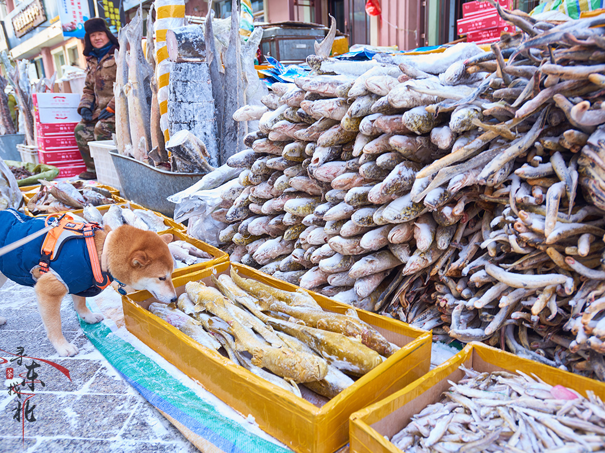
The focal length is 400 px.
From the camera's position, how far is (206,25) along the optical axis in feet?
12.9

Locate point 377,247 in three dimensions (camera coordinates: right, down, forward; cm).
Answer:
(37, 10, 195)

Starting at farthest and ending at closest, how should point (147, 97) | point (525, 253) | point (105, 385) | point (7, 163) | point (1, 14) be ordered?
point (1, 14), point (7, 163), point (147, 97), point (105, 385), point (525, 253)

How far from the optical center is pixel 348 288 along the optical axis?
2.20 m

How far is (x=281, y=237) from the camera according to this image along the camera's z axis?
8.56 ft

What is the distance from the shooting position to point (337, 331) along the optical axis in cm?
167

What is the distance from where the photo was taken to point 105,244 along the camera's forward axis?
203 cm

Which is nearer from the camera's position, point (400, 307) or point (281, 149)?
point (400, 307)

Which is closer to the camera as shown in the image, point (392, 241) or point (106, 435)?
point (106, 435)

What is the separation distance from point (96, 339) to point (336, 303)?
1.31 m

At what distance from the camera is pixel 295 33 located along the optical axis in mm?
6540

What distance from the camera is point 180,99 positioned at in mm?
3529

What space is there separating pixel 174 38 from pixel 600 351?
3637 mm

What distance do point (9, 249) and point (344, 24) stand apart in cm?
891

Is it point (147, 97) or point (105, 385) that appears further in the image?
point (147, 97)

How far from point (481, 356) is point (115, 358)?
166 cm

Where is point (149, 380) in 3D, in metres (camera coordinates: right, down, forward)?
(-0.67, 0.67, 1.76)

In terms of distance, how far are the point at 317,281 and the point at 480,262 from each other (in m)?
0.88

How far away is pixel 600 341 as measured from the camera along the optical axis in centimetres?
118

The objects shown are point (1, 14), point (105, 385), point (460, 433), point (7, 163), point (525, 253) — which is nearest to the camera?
point (460, 433)

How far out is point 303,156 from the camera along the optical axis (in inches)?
96.1

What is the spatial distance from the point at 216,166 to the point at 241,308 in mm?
2077

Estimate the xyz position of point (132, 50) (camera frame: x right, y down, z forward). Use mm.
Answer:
(-1873, -1940, 4442)
